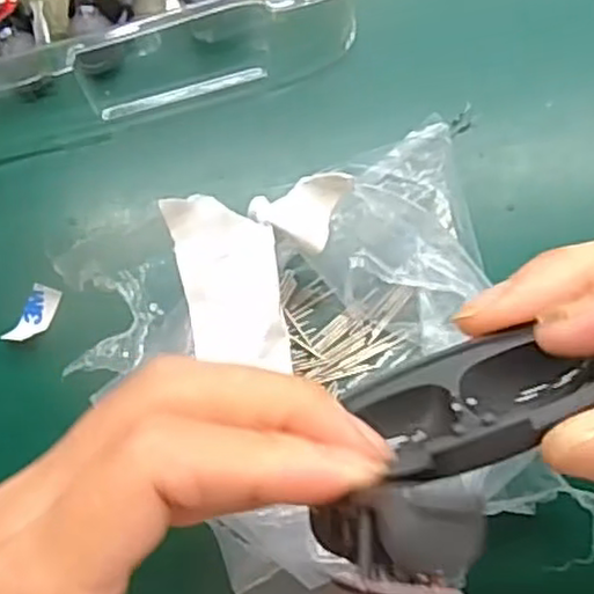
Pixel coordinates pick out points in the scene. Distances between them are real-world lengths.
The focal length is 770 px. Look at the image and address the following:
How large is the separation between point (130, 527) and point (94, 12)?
19.1cm

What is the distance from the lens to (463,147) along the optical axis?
275 millimetres

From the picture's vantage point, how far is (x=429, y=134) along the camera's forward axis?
0.895ft

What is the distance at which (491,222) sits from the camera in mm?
271

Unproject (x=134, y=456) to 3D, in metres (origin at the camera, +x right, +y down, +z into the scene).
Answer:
(-0.031, 0.030, 0.142)

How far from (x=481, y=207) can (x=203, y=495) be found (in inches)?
6.39

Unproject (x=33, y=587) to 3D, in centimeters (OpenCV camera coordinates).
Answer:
(-5.0, 5.5, 13.8)

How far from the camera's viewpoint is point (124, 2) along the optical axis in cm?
26.7

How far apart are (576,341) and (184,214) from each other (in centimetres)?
11.1

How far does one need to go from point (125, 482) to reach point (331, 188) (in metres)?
0.123

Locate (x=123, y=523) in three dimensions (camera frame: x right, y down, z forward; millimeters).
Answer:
(-33, 43, 141)

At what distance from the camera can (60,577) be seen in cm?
13.8

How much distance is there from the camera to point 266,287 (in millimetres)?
222

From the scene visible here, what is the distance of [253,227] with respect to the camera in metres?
0.221

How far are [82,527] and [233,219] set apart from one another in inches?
4.22

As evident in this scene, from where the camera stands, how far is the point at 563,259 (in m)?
0.177

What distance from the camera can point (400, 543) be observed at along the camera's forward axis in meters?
0.140
